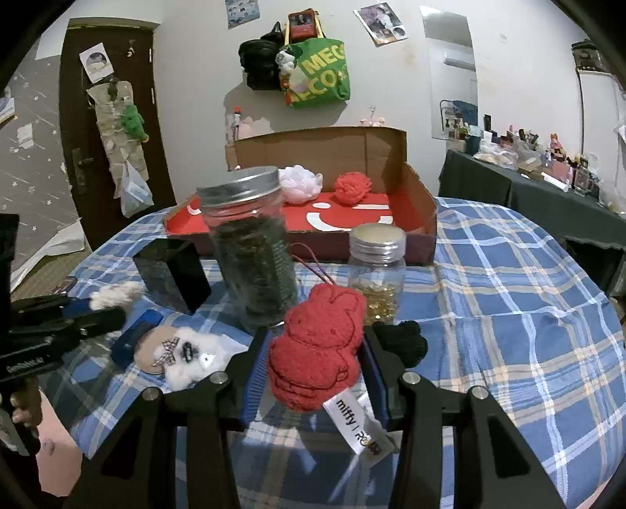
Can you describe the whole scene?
A gripper is in front of a table holding two lidded glass jars, an open cardboard box with a red inside, and several small soft items. Behind it is a room with a dark door, bags hanging on a white wall, a mirror and a side table crowded with small items.
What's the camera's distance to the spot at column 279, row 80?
The z-distance from the camera to the spot at column 279, row 80 is 90.2 cm.
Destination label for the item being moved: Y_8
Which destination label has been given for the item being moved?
Y_8
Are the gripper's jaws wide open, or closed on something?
The jaws are closed on a red knitted item.
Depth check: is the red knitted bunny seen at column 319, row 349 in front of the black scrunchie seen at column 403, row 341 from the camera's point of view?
Yes.
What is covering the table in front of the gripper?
The table is covered with a blue and white checked cloth.
